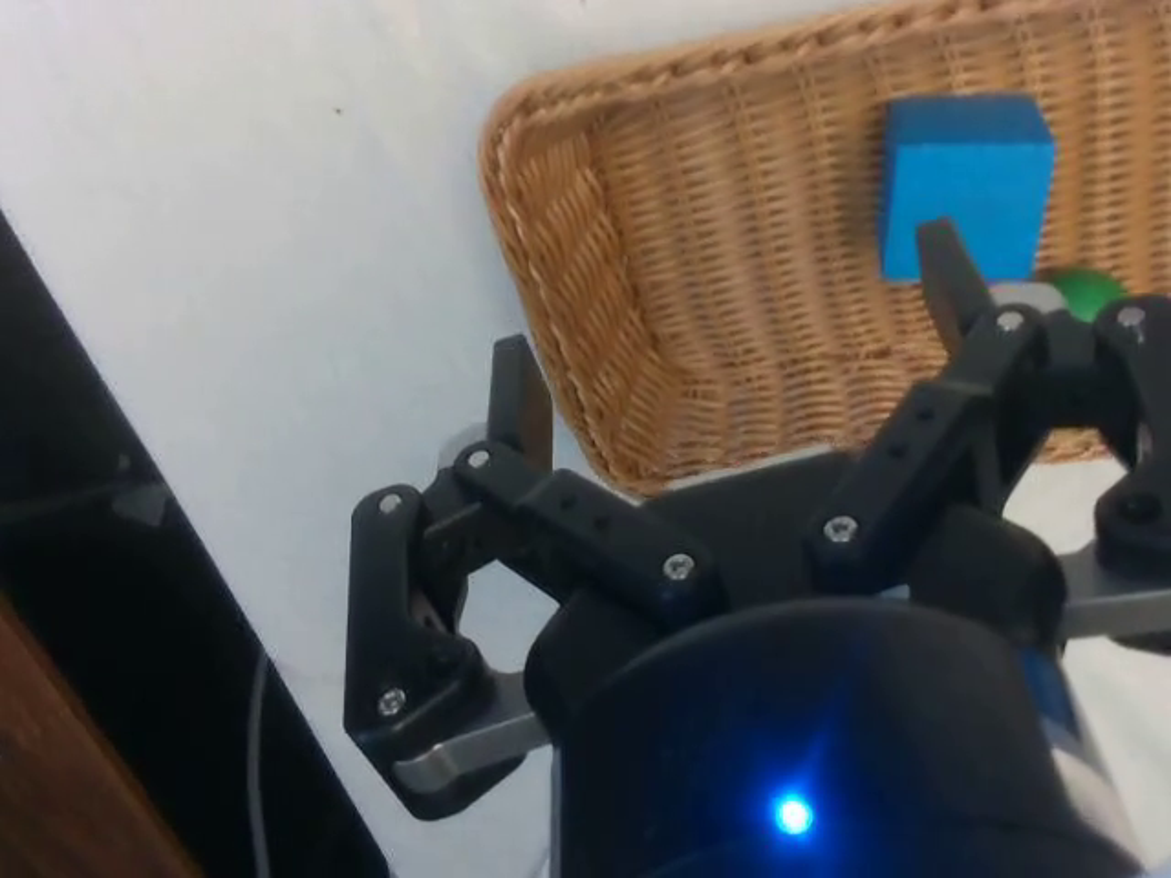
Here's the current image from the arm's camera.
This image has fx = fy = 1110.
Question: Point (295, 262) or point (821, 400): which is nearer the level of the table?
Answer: Point (295, 262)

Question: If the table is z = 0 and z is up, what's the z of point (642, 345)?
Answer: Roughly 17 mm

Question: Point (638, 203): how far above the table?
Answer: Roughly 15 mm

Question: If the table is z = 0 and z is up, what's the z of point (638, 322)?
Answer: Roughly 16 mm

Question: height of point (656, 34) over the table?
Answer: Roughly 0 mm

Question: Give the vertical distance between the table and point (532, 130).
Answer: Roughly 65 mm

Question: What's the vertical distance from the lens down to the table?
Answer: Roughly 431 mm

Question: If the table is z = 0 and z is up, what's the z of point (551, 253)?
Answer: Roughly 53 mm

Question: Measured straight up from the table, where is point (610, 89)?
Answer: Roughly 65 mm

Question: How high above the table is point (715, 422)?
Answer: Roughly 27 mm

